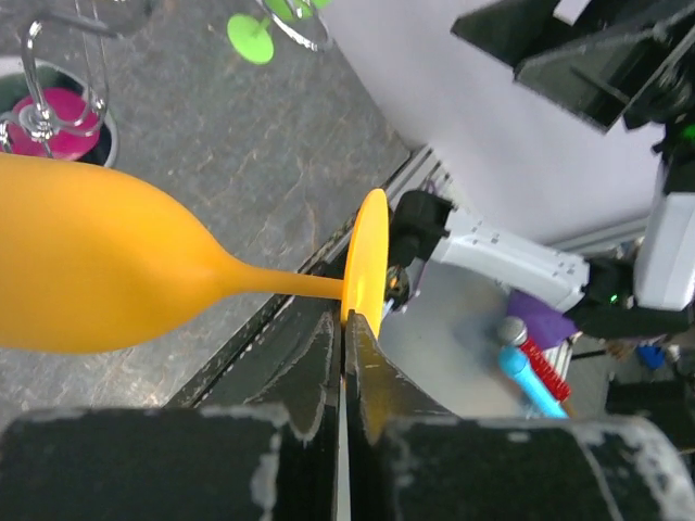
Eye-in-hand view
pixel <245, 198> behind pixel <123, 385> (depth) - 15.0 cm
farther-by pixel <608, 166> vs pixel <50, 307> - 60.4 cm
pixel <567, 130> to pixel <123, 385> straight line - 73.4 cm
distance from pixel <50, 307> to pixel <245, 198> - 45.0 cm
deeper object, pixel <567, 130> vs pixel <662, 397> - pixel <662, 397>
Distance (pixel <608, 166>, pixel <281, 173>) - 53.3 cm
